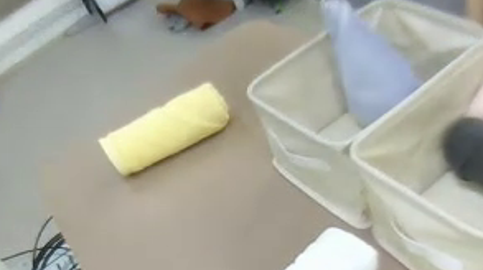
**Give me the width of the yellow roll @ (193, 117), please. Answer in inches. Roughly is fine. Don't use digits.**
Three inches

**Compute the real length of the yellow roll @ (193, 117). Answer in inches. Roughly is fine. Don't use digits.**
Eight inches

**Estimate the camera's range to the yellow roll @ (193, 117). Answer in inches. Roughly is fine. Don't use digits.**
Thirty-eight inches

